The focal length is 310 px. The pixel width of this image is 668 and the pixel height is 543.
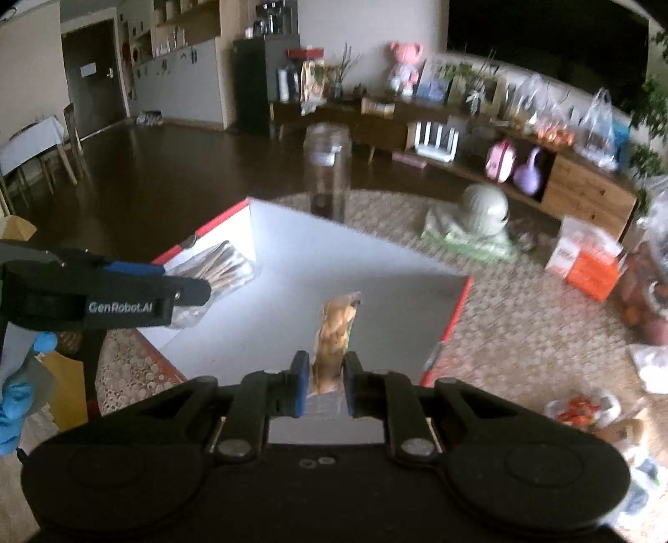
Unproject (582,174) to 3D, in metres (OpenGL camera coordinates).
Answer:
(1.222, 0.530, -1.048)

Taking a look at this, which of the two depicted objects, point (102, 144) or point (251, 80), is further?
point (102, 144)

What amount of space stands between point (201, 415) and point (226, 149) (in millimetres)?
2629

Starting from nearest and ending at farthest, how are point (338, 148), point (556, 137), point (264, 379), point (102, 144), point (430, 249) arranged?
point (264, 379) → point (338, 148) → point (430, 249) → point (556, 137) → point (102, 144)

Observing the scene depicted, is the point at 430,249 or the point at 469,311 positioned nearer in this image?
the point at 469,311

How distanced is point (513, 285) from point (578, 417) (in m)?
0.232

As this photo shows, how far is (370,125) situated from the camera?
68.63 inches

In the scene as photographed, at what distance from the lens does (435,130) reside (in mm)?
1616

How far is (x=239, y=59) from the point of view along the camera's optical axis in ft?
6.534

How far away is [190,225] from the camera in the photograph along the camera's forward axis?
1511 mm

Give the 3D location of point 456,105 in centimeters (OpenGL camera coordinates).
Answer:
(75.9, 106.6, -150.8)

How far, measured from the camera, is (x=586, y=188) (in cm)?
106.3

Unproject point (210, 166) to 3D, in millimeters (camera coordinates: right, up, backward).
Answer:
(-873, 886, -2082)

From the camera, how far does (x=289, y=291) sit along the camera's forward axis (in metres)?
0.397

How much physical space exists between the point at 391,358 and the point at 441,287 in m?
0.094

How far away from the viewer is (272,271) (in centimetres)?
42.4

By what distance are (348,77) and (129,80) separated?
391.8cm

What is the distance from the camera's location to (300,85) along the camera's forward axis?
75.85 inches

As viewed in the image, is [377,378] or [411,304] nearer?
[377,378]

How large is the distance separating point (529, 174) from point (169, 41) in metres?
4.153

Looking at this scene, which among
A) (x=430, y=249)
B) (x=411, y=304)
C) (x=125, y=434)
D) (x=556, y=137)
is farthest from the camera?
(x=556, y=137)

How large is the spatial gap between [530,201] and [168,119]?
3.915 meters

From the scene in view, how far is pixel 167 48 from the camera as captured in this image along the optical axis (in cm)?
267.3
